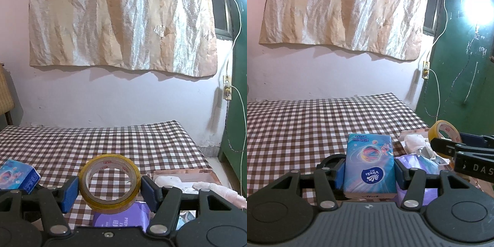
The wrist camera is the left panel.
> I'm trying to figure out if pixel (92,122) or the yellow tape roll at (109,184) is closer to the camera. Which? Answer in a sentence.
Between pixel (92,122) and the yellow tape roll at (109,184), the one more in the foreground is the yellow tape roll at (109,184).
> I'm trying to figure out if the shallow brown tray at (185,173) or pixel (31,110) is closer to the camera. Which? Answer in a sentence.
Between the shallow brown tray at (185,173) and pixel (31,110), the one more in the foreground is the shallow brown tray at (185,173).
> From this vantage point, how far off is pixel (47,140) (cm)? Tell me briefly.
Pixel (47,140) sits 61.4 cm from the camera.
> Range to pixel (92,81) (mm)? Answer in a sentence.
Seen from the camera, pixel (92,81) lies at a depth of 1106 mm.
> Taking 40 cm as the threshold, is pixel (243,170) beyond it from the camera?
yes
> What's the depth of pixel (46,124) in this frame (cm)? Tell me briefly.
The distance between the lens and pixel (46,124) is 125.8 cm.
